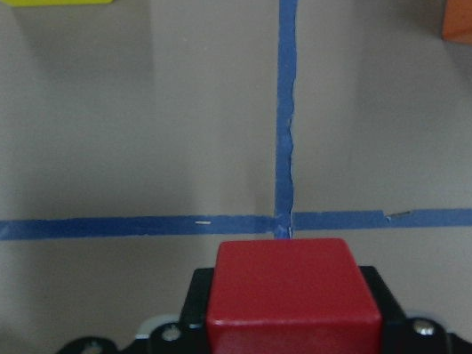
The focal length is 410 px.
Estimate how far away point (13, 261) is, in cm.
20.3
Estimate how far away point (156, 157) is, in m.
0.207
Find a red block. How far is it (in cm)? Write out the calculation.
Location: (287, 296)
Edge pixels: (210, 296), (371, 296)
Size in the image = 371 - 210 = 161 px
Physical size ~ 5.1 cm
Distance = focal length * physical size / size in the image = 410 * 5.1 / 161 = 13.0 cm
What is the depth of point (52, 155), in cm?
20.1
